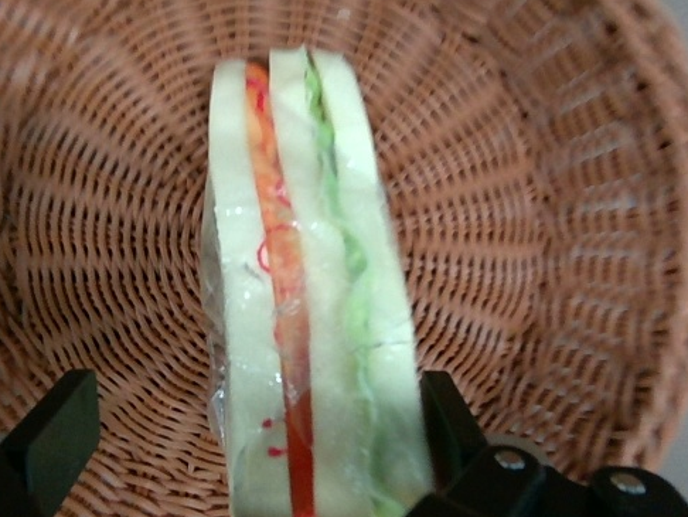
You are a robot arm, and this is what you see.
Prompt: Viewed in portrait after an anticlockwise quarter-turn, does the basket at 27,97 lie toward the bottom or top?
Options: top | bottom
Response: bottom

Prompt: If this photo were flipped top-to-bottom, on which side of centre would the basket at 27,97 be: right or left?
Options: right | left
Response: left

